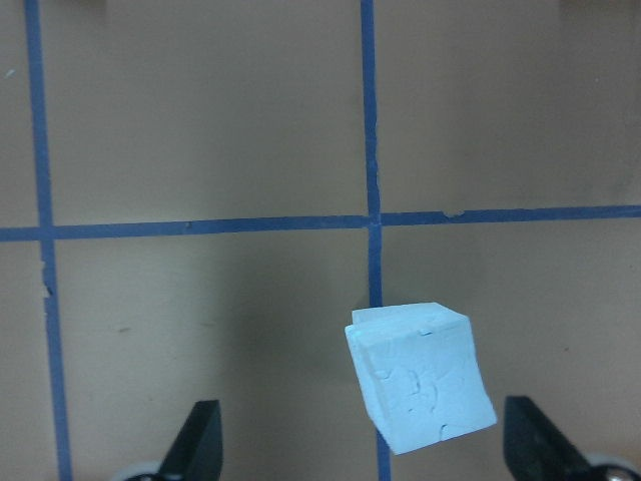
(1) I want to know how far the spot at (265, 122) is from the camera.
(A) 345 mm
(B) 691 mm
(C) 2768 mm
(D) 1383 mm
Solution: (A)
(2) Find the depth of the spot at (268, 402).
(A) 234 mm
(B) 533 mm
(C) 353 mm
(D) 804 mm
Solution: (C)
(3) What depth would a depth sensor at the camera report for the spot at (404, 202)?
(A) 176 mm
(B) 356 mm
Solution: (B)
(4) The spot at (404, 202) from the spot at (17, 450), distance?
(A) 157 mm
(B) 72 mm
(C) 341 mm
Solution: (C)
(5) How far away from the viewer does the spot at (366, 107) sit?
(A) 351 mm
(B) 699 mm
Solution: (A)
(6) depth from camera for the spot at (290, 182)
(A) 348 mm
(B) 2457 mm
(C) 1281 mm
(D) 668 mm
Solution: (A)
(7) Need depth of the spot at (17, 450) from the camera.
(A) 191 mm
(B) 339 mm
Solution: (B)
(8) Guess how far the spot at (94, 270) is from the lens.
(A) 339 mm
(B) 476 mm
(C) 172 mm
(D) 241 mm
Solution: (A)
